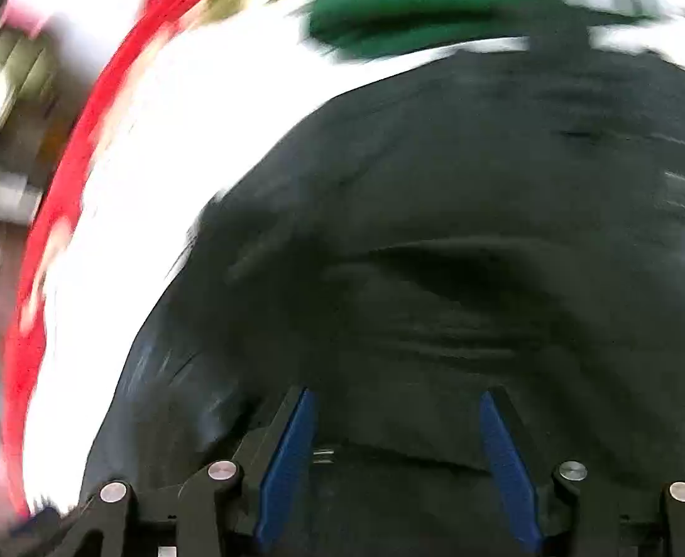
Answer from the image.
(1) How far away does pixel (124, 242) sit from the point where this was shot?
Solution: approx. 12.2 inches
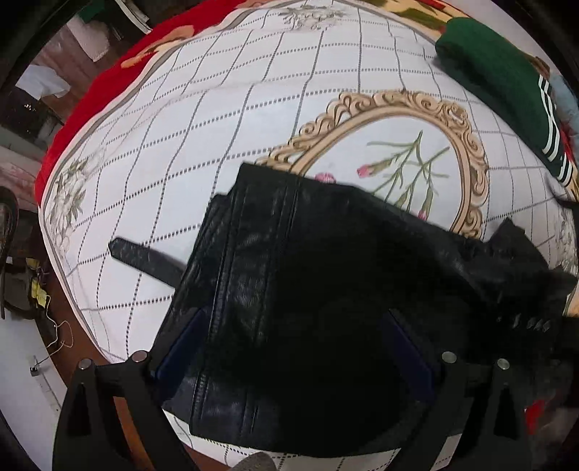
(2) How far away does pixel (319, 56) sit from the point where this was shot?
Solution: approx. 9.3 inches
